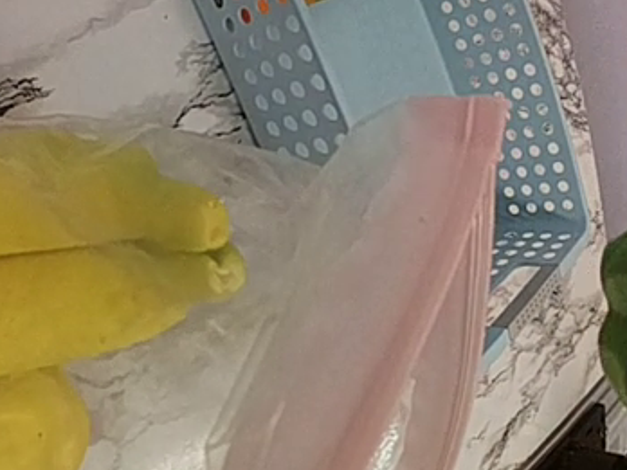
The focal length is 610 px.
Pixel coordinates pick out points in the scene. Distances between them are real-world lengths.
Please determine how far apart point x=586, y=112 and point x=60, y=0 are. 23.0 inches
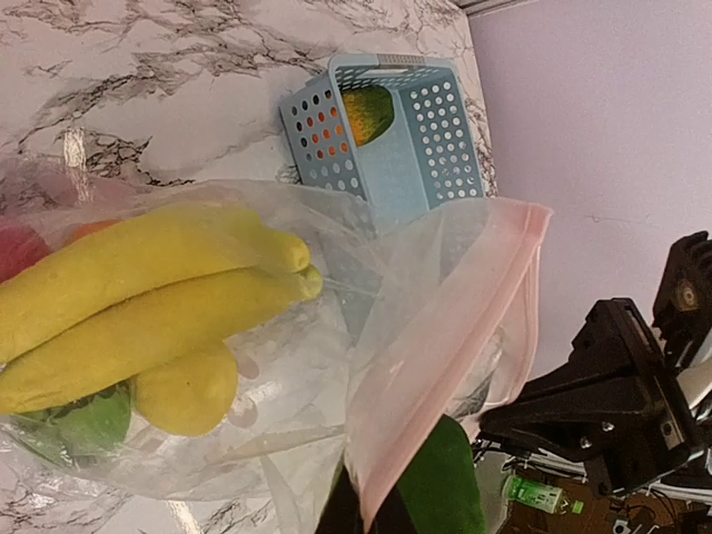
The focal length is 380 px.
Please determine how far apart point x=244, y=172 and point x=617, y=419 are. 12.2 inches
